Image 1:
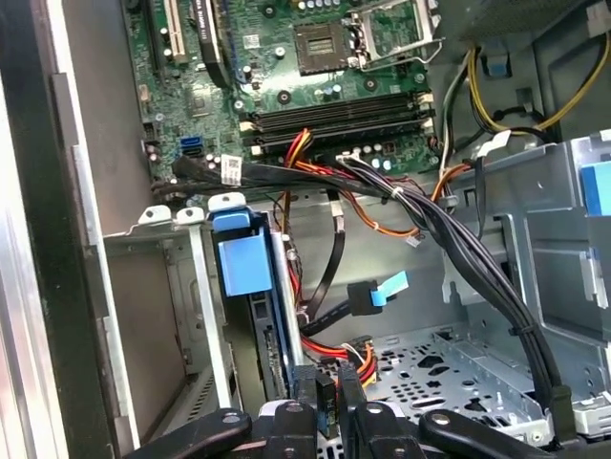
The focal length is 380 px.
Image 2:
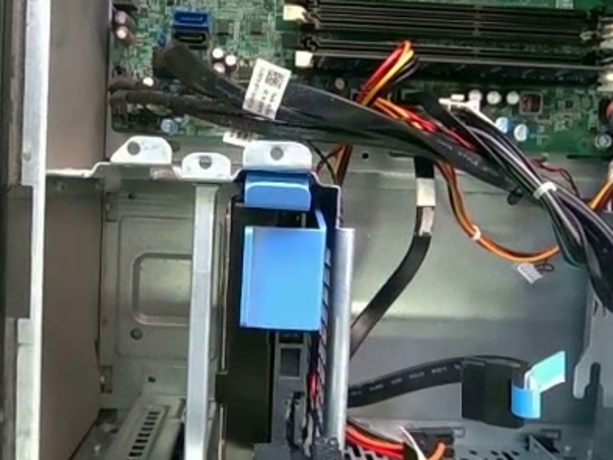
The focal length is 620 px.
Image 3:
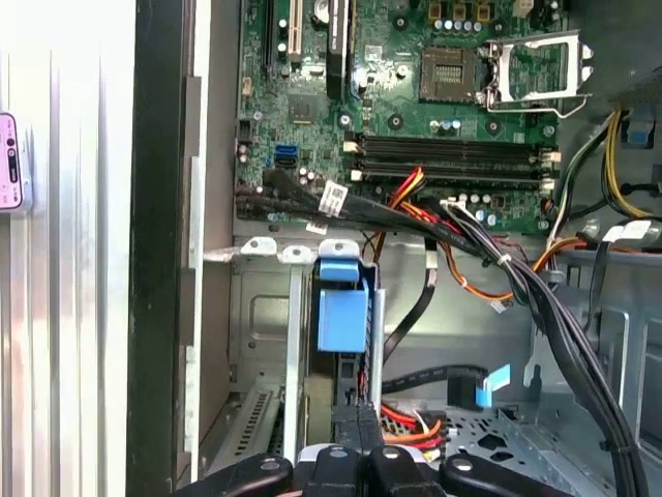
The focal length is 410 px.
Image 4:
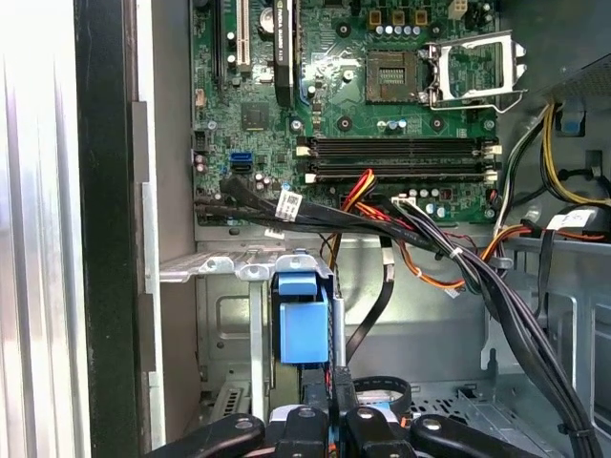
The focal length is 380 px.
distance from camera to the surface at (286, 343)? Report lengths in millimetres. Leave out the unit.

164

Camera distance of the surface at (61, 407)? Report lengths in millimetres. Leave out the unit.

318

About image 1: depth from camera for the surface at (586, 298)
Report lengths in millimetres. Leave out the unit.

191

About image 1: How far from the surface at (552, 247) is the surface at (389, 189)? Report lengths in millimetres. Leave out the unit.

101

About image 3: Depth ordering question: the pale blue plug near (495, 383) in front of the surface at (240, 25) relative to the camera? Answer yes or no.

Yes

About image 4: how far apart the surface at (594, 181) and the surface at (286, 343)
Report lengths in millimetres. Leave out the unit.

314

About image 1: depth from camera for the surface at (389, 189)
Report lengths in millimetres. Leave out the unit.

258

